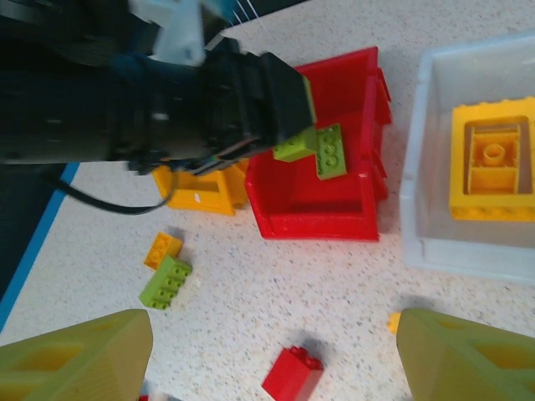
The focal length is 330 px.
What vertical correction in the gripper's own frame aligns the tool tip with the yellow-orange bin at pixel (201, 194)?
down: 9.3 cm

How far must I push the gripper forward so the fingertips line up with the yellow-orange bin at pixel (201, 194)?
about 29.2 cm

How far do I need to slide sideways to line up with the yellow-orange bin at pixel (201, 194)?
left: 8.5 cm

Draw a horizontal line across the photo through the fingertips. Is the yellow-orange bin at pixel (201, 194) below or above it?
above

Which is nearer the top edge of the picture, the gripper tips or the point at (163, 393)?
the gripper tips

